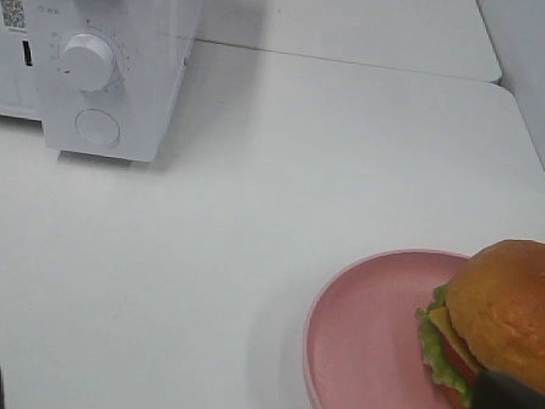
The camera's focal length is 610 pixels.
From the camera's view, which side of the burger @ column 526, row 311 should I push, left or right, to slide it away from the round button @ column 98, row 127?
left
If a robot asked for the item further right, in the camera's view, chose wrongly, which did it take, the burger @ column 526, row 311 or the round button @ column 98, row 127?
the round button
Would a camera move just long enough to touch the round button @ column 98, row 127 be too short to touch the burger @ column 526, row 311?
no
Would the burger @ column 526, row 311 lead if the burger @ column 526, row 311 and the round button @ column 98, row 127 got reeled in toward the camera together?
yes
